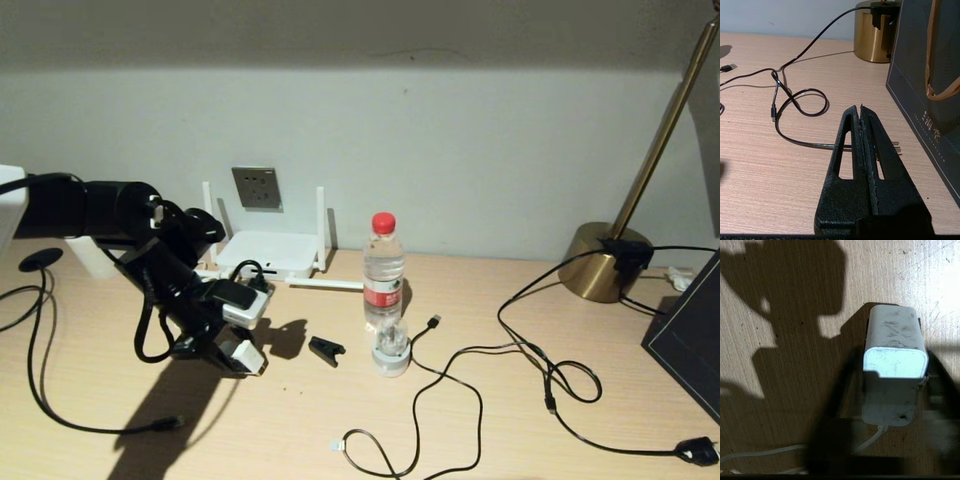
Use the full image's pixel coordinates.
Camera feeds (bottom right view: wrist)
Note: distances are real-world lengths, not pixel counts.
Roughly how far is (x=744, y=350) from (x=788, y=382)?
0.126 feet

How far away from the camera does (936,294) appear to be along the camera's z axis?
13.2 centimetres

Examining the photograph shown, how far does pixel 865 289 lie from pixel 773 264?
0.059m

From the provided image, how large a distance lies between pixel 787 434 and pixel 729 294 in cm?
11.8

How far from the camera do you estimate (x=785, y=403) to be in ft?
0.601

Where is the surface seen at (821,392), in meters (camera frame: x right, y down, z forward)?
(-0.013, 0.026, 0.173)

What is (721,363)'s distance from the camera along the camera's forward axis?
0.580 feet

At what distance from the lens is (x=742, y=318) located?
0.527ft

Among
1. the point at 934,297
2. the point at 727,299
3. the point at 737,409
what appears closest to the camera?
the point at 934,297

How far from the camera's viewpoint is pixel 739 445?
0.681 feet

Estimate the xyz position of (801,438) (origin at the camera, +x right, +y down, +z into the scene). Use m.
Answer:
(-0.032, 0.068, 0.194)

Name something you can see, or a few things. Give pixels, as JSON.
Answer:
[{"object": "adapter", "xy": [894, 336]}]

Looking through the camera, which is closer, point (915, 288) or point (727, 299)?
point (915, 288)

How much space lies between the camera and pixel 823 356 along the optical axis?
162 millimetres

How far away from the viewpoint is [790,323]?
156 millimetres

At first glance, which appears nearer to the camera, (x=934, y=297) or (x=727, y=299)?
(x=934, y=297)

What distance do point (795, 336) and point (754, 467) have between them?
0.137m

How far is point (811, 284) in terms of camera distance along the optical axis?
0.472 ft
